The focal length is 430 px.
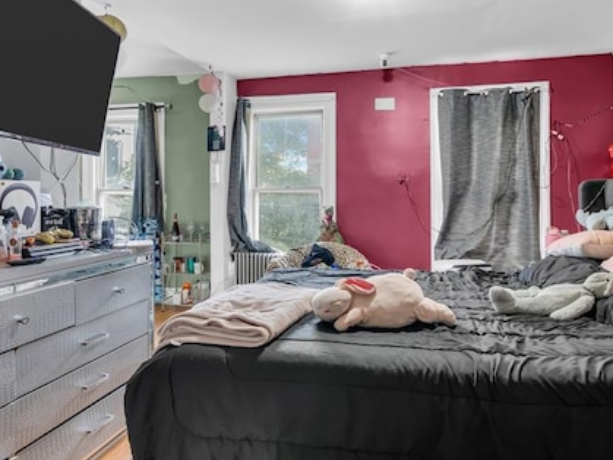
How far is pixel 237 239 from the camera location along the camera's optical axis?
179 inches

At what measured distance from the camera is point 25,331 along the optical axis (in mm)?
1645

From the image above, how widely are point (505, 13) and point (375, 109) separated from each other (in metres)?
1.58

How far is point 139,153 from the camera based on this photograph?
4.59 m

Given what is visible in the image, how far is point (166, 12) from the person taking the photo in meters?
2.88

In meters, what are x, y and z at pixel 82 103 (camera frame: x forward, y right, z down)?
(2.35, -1.21, -0.70)

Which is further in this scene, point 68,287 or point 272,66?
point 272,66

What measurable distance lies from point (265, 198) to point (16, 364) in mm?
3214

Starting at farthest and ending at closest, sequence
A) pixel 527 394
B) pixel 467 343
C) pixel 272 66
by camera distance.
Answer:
1. pixel 272 66
2. pixel 467 343
3. pixel 527 394

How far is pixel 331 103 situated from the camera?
4.28 m

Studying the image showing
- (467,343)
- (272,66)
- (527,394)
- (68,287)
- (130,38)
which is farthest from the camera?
(272,66)

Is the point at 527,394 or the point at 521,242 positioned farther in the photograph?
the point at 521,242

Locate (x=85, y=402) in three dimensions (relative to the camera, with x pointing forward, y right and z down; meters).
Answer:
(1.99, -0.95, 0.74)

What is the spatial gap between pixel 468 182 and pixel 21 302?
3.57 m

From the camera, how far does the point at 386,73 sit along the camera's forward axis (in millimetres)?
4118

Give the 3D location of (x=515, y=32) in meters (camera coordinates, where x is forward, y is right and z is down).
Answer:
(3.12, 1.63, -1.53)

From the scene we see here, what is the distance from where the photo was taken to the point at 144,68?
436 cm

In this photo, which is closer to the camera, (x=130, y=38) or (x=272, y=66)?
(x=130, y=38)

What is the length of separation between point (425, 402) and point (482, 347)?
27 cm

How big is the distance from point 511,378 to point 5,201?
2170 millimetres

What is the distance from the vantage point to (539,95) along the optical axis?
12.3 feet

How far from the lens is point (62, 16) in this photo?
2062 mm

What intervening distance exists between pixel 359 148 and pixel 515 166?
1494 mm
